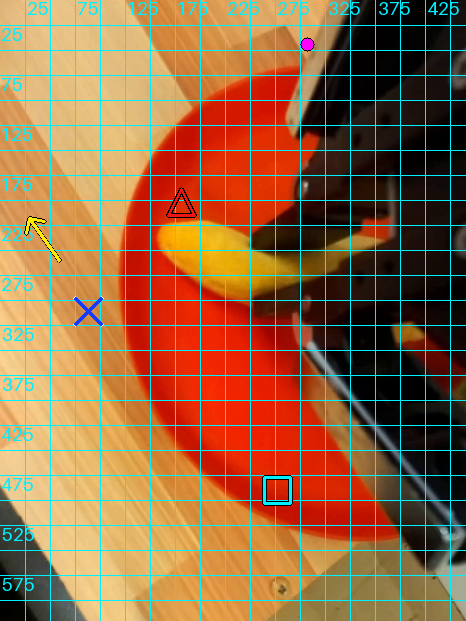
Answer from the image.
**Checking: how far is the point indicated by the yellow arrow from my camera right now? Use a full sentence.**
The point indicated by the yellow arrow lies at roughly 0.179 metres from the camera.

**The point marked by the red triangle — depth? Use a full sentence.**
Measured from the camera, the point marked by the red triangle is 0.191 metres away.

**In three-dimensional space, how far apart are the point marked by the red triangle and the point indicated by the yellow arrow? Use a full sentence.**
From the point marked by the red triangle to the point indicated by the yellow arrow it is 0.057 metres.

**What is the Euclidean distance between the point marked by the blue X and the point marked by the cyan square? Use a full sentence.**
A straight line from the point marked by the blue X to the point marked by the cyan square would be 0.099 metres long.

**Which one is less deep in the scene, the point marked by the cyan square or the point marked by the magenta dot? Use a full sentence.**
The point marked by the cyan square and the point marked by the magenta dot differ in depth, and the closer of them is the point marked by the cyan square.

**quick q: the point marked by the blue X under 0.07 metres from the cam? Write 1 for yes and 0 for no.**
0

